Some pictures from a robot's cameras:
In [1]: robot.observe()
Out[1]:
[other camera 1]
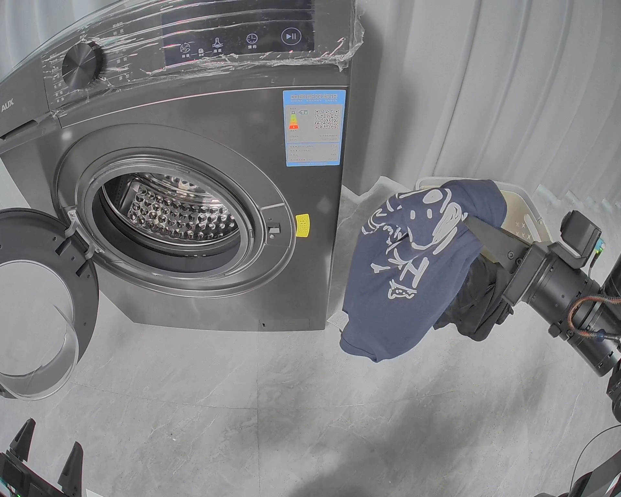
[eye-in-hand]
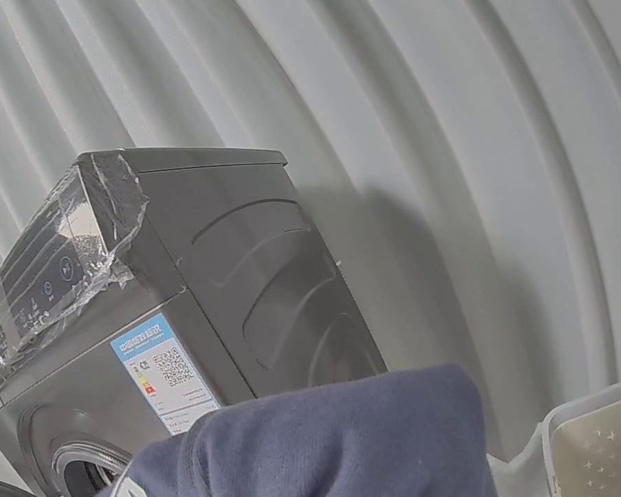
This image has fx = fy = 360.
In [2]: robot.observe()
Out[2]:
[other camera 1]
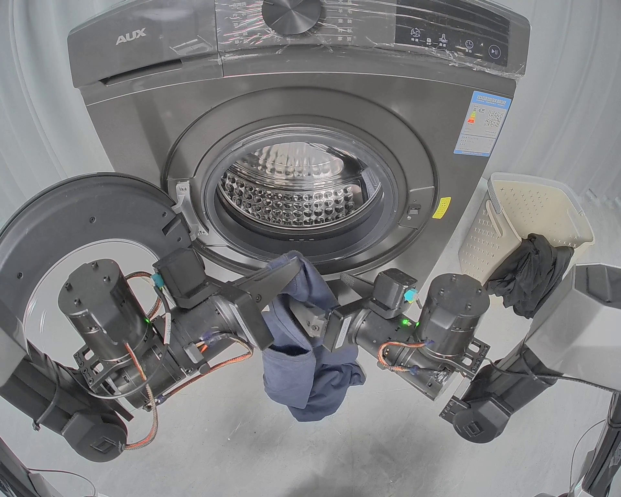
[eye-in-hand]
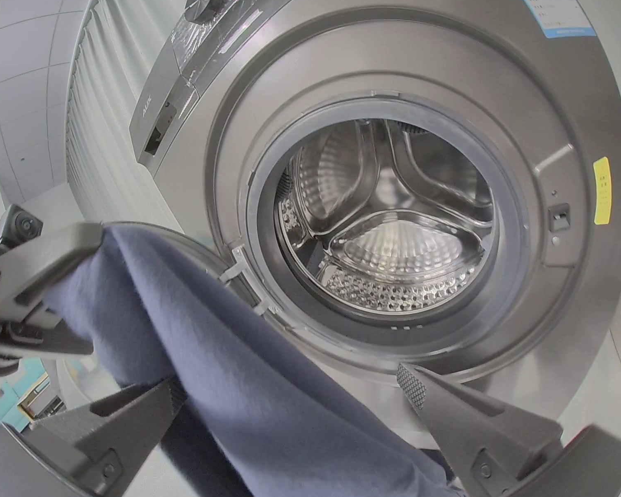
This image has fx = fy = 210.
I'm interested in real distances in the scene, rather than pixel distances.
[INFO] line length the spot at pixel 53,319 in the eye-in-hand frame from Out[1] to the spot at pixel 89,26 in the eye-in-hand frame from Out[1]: 84.6 centimeters.
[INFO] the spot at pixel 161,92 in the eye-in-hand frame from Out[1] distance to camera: 76.6 centimeters.
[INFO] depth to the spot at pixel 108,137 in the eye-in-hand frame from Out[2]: 113.7 centimeters.
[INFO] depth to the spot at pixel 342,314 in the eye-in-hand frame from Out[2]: 36.2 centimeters.
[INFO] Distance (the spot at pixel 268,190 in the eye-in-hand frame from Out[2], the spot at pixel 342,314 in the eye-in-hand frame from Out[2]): 23.8 centimeters.
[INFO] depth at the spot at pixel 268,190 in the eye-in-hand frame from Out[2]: 26.0 centimeters.
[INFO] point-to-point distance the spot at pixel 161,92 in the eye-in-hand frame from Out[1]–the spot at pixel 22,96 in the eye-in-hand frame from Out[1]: 52.4 centimeters.
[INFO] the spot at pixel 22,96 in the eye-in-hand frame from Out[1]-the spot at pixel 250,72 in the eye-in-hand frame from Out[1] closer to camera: The spot at pixel 250,72 in the eye-in-hand frame from Out[1].
